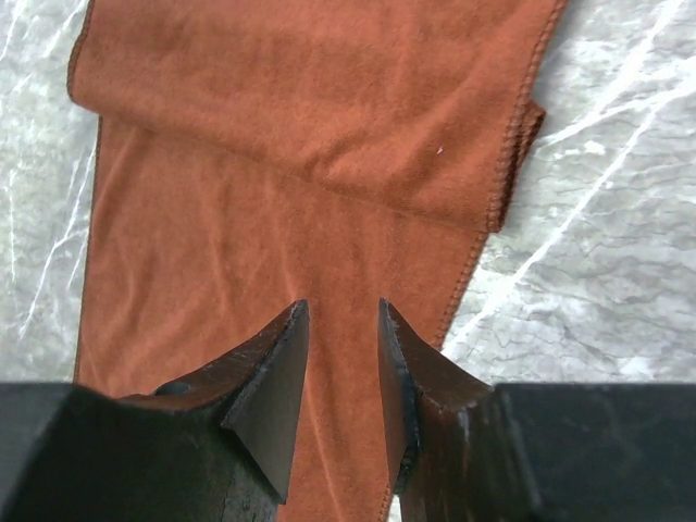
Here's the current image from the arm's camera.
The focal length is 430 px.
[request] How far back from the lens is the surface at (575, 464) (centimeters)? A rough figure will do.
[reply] The camera is 3 cm from the surface at (575, 464).
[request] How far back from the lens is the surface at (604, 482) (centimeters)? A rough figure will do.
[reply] The camera is 3 cm from the surface at (604, 482).
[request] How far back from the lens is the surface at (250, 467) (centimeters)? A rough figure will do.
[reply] The camera is 8 cm from the surface at (250, 467).
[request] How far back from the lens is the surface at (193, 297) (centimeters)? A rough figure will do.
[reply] The camera is 30 cm from the surface at (193, 297).
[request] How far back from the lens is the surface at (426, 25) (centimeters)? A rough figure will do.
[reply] The camera is 22 cm from the surface at (426, 25).
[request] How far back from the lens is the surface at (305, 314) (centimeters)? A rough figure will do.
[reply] The camera is 14 cm from the surface at (305, 314).
